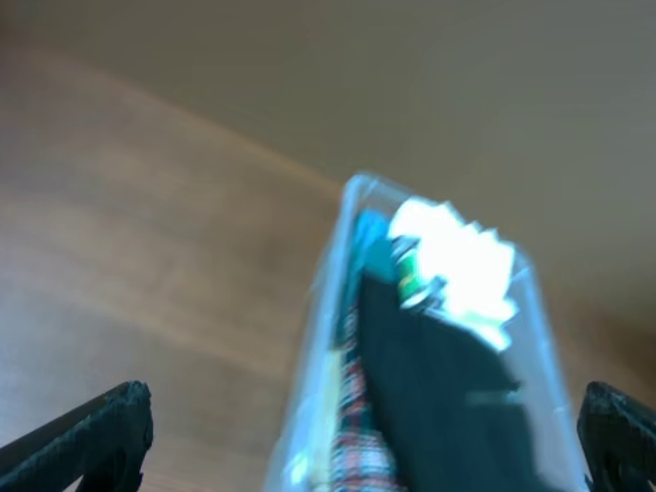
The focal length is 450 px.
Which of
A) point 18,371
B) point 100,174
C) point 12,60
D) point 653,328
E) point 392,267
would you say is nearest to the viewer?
point 18,371

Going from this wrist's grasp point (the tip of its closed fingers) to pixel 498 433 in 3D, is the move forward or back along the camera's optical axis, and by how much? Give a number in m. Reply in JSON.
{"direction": "forward", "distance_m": 0.277}

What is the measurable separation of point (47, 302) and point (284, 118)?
1.354 ft

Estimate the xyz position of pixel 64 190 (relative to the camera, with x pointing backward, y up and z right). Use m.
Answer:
(-0.527, 0.063, -0.295)

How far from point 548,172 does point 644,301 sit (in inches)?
15.31

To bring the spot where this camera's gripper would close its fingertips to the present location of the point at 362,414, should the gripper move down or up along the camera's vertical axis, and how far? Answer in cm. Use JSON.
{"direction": "down", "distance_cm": 11.5}

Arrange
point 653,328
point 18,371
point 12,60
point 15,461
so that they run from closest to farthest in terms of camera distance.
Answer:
point 15,461 < point 18,371 < point 12,60 < point 653,328

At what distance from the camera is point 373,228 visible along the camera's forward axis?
0.535m

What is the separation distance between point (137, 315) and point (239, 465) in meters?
0.179

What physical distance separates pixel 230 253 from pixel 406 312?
0.243 meters

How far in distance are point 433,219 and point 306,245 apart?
187 mm

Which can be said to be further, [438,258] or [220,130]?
[220,130]

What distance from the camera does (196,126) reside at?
27.75 inches

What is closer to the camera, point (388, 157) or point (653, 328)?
point (388, 157)

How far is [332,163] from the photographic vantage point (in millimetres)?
736

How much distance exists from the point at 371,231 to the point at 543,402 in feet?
0.878

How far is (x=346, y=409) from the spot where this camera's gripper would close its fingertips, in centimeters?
32.1

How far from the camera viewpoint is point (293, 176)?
28.49 inches

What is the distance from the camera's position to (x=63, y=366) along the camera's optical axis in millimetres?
403

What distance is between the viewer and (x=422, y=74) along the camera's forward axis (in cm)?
61.3

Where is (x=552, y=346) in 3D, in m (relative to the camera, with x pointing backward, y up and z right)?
(-0.713, -0.170, 0.379)

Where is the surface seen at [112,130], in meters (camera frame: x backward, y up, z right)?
(-0.623, 0.156, -0.288)

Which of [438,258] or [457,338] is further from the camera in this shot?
[438,258]

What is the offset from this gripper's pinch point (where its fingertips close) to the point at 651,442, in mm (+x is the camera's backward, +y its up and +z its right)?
(28, 2, 44)

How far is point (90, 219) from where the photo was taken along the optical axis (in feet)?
1.689

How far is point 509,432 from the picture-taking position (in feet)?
1.240

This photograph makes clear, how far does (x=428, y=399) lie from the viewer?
37.7 centimetres
